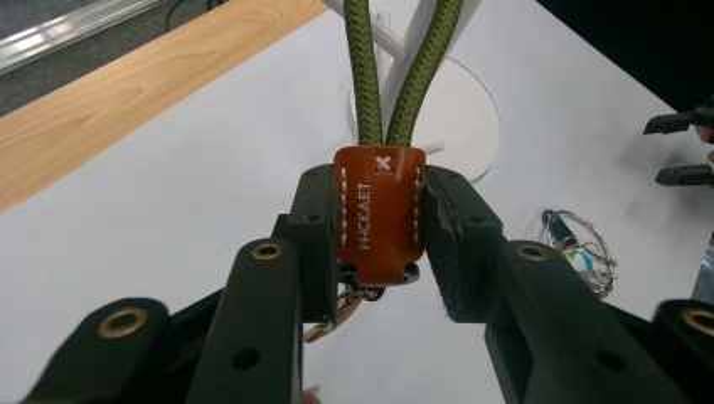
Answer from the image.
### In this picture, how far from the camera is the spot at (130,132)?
32.9 centimeters

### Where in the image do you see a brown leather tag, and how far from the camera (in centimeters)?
(379,216), 10.8 centimeters

